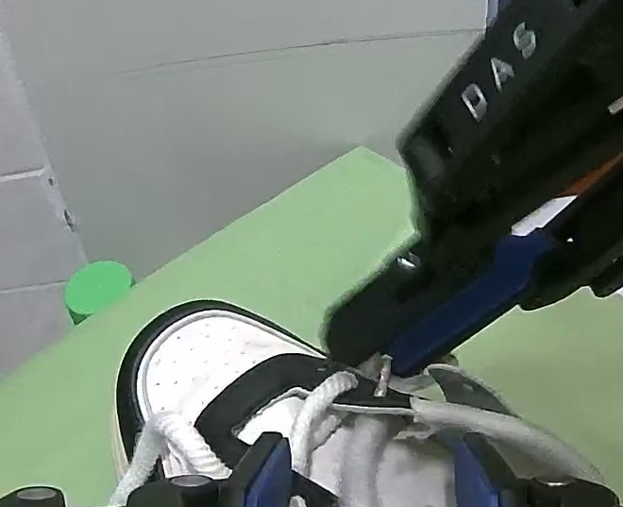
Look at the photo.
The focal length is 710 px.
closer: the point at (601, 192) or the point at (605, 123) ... the point at (605, 123)
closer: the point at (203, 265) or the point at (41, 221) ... the point at (203, 265)
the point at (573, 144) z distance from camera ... 13.4 cm
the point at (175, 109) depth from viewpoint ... 41.3 cm
